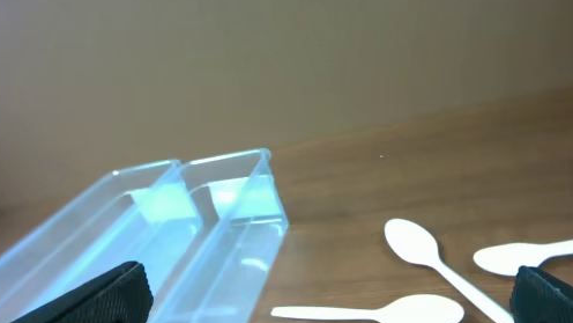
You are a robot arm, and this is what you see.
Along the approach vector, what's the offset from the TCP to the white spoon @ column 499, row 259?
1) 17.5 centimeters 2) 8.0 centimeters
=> 1
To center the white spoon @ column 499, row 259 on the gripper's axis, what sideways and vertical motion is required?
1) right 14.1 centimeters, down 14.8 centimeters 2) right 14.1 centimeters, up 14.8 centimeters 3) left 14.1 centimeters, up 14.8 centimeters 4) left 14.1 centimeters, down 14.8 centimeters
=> 1
